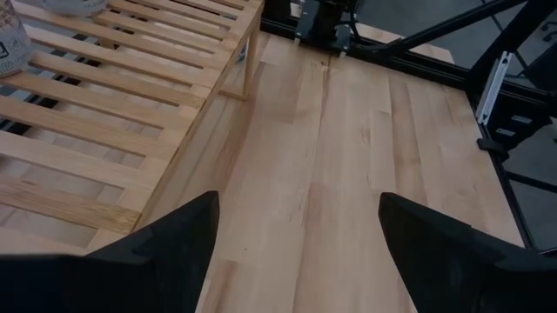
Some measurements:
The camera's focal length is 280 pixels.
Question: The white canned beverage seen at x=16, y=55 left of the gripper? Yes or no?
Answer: yes

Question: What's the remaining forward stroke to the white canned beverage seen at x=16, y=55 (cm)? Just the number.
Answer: 11

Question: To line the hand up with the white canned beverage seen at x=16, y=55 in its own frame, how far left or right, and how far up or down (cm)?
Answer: 19 to the left, then 6 up

